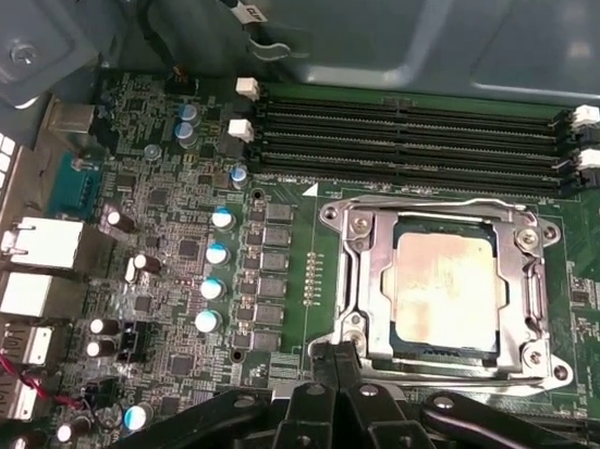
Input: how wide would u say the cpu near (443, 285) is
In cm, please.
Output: Probably around 4.5 centimetres.
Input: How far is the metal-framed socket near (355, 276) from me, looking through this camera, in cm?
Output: Depth: 17.3 centimetres.
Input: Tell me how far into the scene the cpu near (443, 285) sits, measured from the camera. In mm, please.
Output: Depth: 169 millimetres.
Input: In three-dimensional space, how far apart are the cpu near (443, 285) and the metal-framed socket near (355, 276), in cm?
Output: Approximately 3.5 centimetres.
